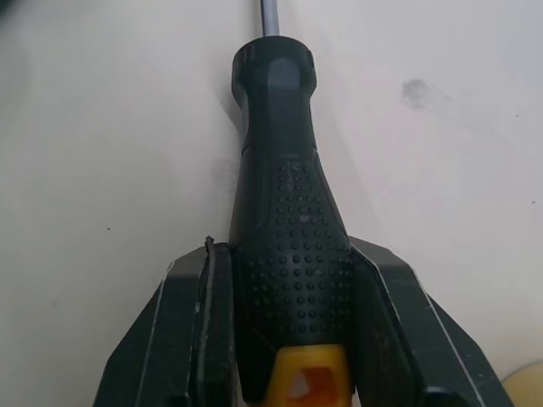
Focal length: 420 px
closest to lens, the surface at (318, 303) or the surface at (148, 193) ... The surface at (318, 303).
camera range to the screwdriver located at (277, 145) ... 8.8 cm.
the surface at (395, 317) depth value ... 6.4 cm.
